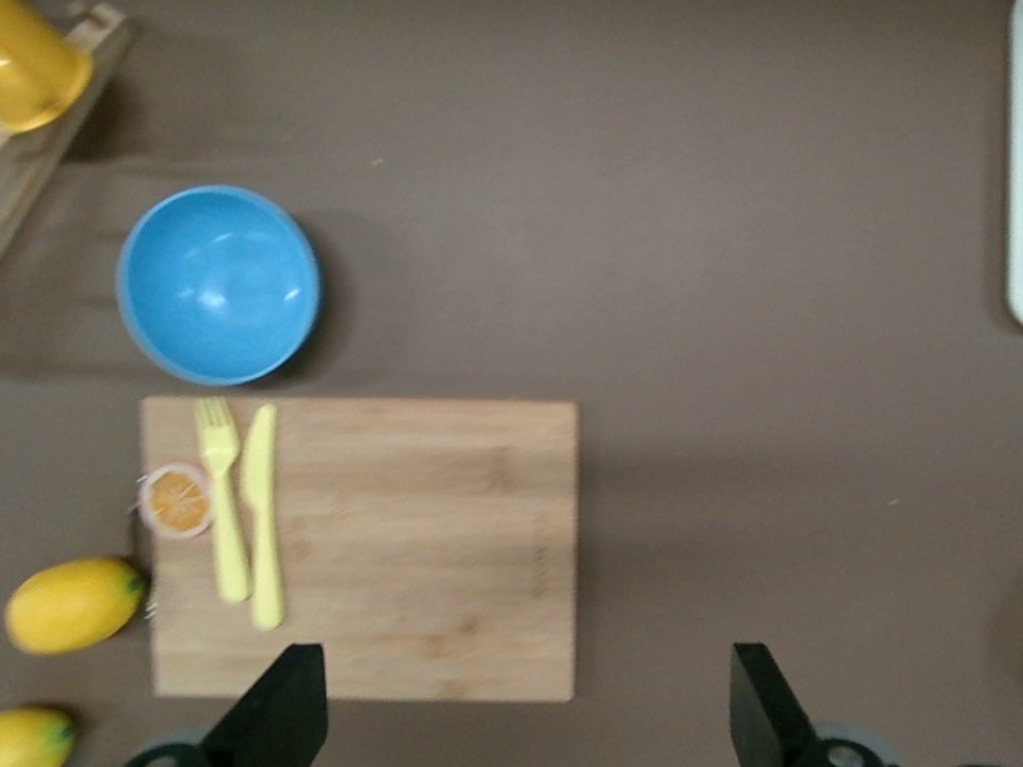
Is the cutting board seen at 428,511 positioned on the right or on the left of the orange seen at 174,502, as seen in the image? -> right
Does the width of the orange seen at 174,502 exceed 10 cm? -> no
